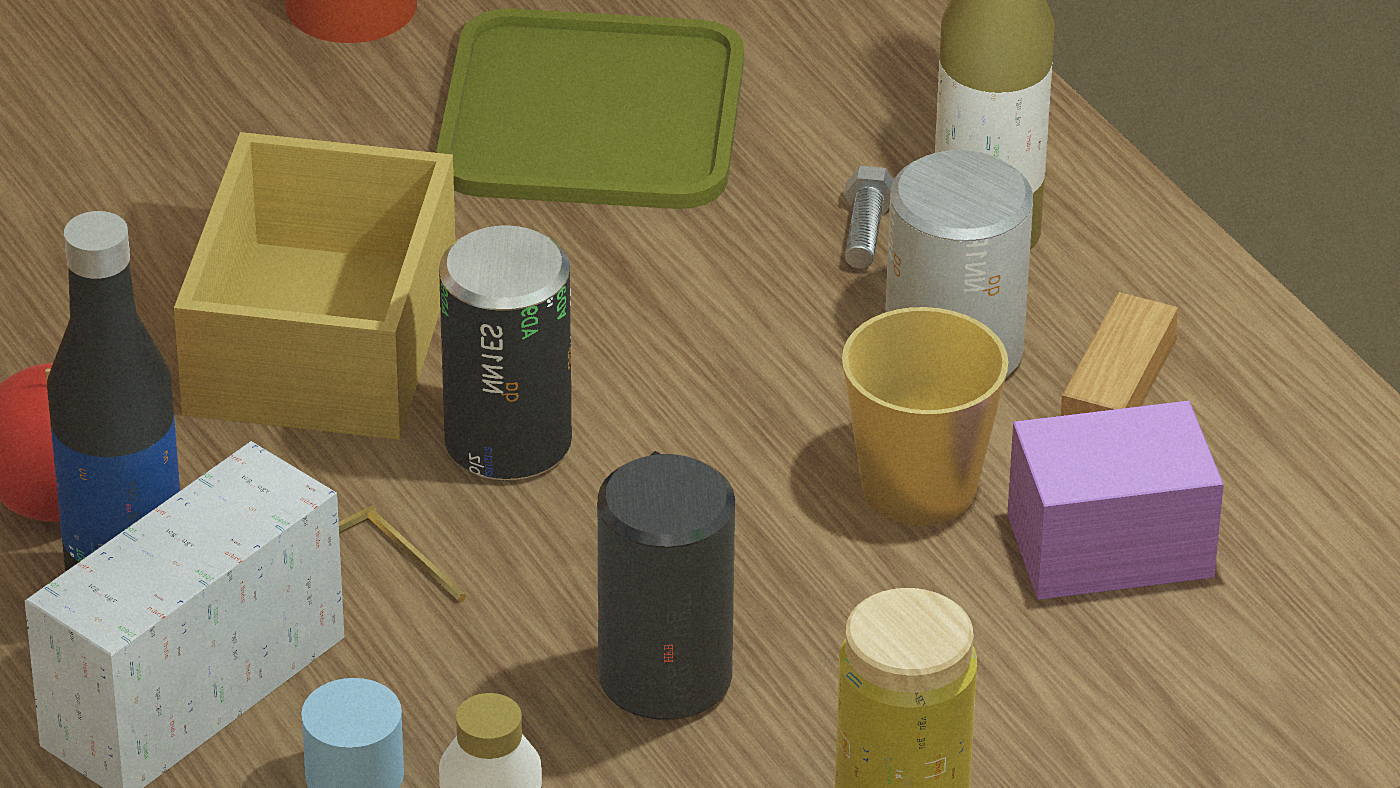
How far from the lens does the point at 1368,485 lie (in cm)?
262.7

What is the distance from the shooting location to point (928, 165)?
264.9 cm

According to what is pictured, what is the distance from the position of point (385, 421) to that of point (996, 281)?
32.5 cm

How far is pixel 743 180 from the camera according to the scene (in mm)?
2817

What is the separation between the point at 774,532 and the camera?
102.20 inches

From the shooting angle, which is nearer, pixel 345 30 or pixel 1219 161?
pixel 345 30

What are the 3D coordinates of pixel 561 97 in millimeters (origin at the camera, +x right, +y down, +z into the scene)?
(-78, -167, 2868)

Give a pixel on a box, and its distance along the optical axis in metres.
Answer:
[186, 619], 2.417 metres

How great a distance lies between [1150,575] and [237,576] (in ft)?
1.527

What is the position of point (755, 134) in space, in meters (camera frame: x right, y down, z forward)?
(0.031, -0.145, 2.849)

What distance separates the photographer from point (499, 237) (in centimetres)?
258.2

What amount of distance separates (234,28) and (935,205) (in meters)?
0.501

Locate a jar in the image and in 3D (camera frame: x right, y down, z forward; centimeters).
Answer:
(906,693), at (9.6, 13.9, 235.9)

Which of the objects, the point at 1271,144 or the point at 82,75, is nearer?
the point at 82,75

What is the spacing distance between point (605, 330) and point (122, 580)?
1.285ft

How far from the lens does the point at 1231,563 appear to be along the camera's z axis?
8.467 feet

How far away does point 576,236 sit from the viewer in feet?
9.114

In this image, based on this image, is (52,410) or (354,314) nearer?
(52,410)

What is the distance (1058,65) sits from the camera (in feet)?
13.140
